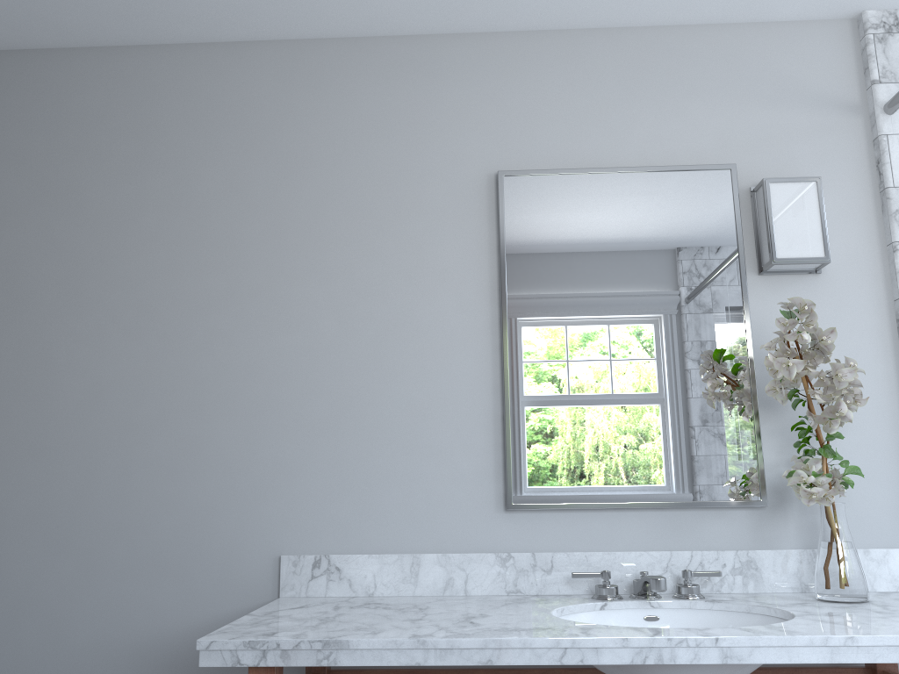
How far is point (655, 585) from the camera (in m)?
1.951
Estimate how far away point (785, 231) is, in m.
2.161
